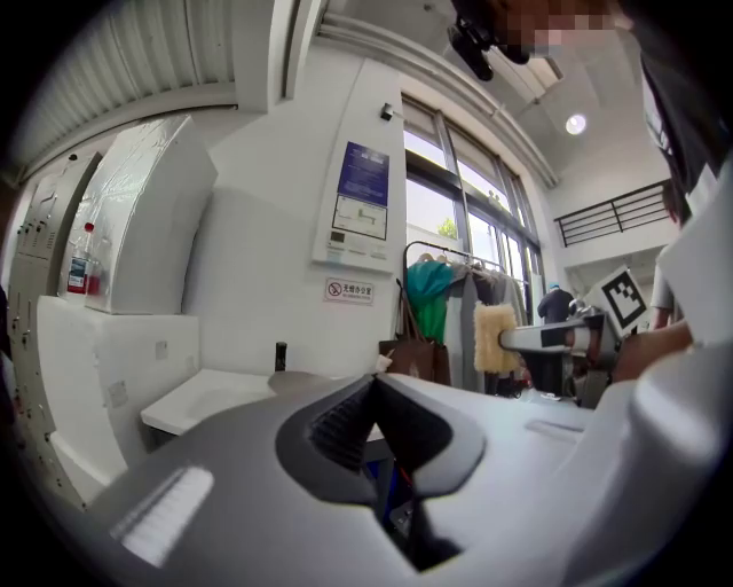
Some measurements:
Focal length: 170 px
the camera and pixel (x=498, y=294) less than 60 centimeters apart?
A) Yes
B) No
B)
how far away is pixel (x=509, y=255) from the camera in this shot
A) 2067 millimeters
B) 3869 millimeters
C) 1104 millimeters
A)
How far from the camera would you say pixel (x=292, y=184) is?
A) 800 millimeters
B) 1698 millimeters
A)
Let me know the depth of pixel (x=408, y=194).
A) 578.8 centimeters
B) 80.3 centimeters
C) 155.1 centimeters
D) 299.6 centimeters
C)
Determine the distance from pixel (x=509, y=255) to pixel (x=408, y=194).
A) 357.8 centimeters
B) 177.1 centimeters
B)
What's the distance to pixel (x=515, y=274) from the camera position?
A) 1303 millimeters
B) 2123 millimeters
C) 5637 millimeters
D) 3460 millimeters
B)
